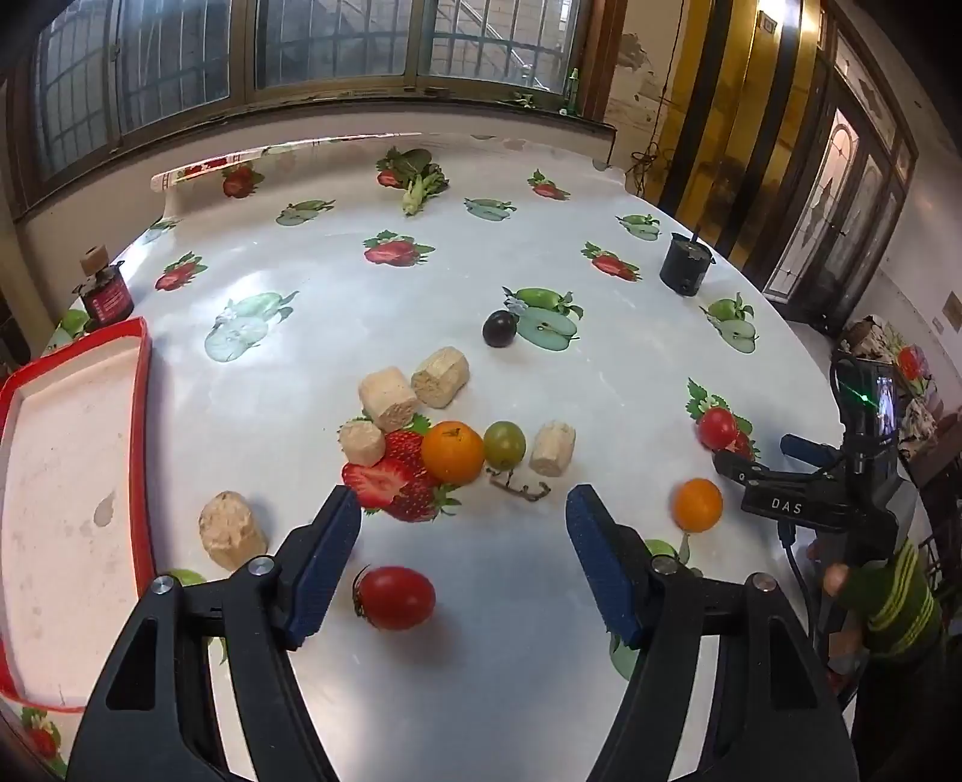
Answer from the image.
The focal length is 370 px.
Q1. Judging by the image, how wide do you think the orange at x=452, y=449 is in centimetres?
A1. approx. 3.3 cm

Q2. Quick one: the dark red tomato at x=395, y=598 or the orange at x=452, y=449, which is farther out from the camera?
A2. the orange

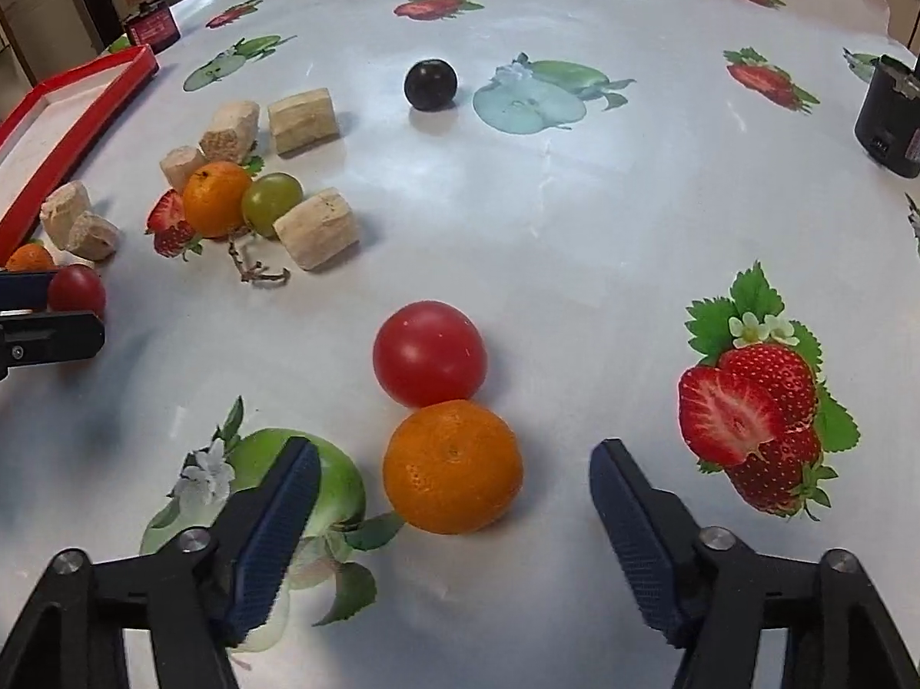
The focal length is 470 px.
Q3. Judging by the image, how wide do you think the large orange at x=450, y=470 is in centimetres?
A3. approx. 3.4 cm

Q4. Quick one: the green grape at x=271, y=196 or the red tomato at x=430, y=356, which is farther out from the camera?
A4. the green grape

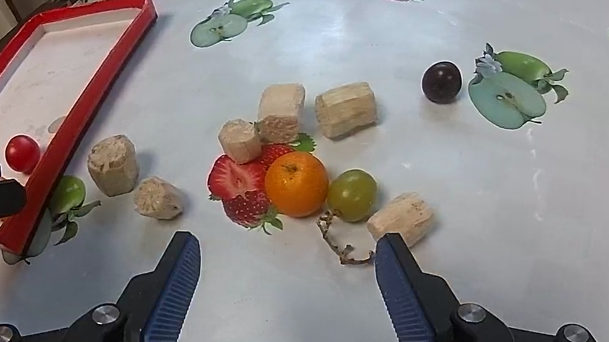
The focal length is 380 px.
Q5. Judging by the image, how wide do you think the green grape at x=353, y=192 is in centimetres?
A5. approx. 2.5 cm

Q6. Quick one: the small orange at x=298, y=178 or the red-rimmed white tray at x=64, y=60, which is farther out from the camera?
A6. the red-rimmed white tray

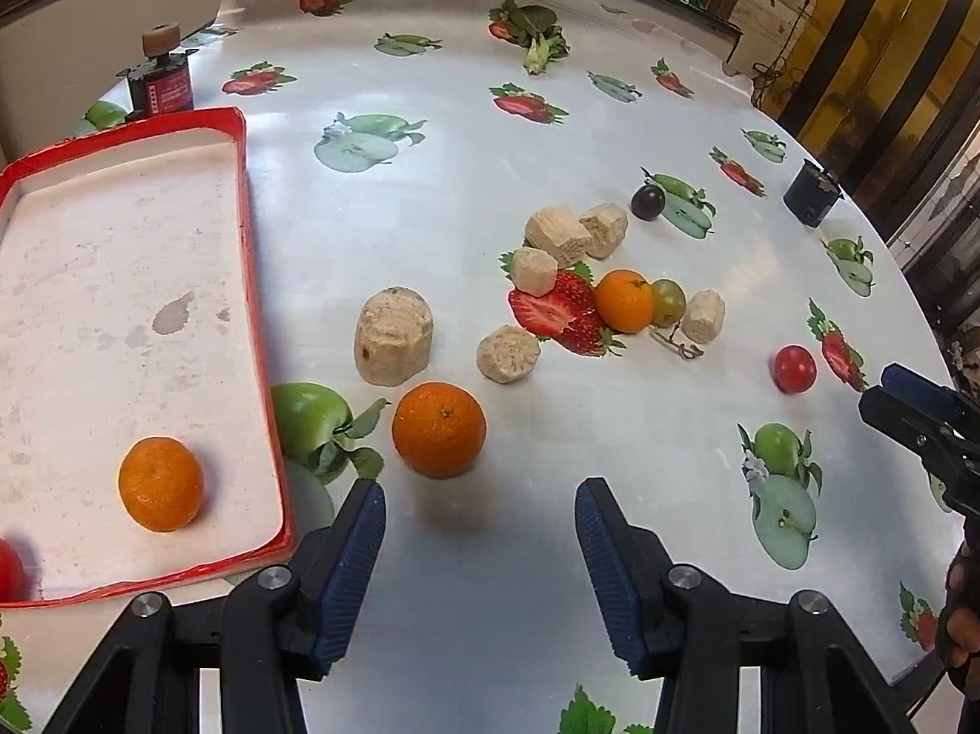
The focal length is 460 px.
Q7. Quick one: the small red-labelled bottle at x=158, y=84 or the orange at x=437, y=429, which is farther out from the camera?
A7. the small red-labelled bottle

